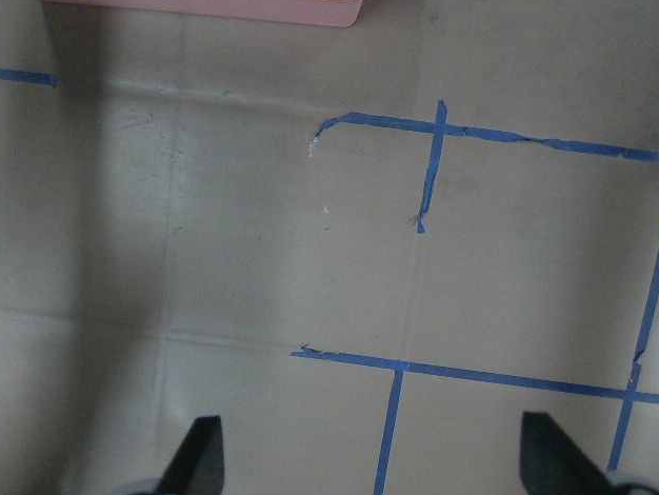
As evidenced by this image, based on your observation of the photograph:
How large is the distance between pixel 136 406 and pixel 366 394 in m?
0.24

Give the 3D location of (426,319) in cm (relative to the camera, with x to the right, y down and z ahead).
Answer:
(9.9, 7.3, 49.6)

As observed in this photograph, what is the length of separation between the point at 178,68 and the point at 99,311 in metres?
0.26

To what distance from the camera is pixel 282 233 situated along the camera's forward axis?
48.7 centimetres

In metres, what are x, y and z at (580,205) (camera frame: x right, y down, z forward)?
(0.245, -0.041, 0.475)

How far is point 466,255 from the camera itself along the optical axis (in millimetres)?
485

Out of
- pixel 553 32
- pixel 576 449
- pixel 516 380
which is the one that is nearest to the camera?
pixel 576 449

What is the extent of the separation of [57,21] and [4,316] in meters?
0.30

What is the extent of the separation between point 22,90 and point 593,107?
54.8cm

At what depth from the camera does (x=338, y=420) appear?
1.687ft

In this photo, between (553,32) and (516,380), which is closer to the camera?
(553,32)

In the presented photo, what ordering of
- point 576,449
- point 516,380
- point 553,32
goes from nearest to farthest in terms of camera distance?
point 576,449, point 553,32, point 516,380

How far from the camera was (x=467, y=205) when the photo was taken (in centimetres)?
47.8

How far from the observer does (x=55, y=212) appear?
1.610 ft

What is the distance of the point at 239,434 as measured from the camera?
1.705ft

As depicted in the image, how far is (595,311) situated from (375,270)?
0.739ft

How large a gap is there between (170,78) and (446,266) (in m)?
0.33

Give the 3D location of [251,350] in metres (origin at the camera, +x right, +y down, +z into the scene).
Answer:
(-0.081, 0.106, 0.506)

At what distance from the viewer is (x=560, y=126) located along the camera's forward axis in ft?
1.52

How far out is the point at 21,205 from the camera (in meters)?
0.49

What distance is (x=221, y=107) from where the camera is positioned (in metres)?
0.47

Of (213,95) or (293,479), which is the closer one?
(213,95)
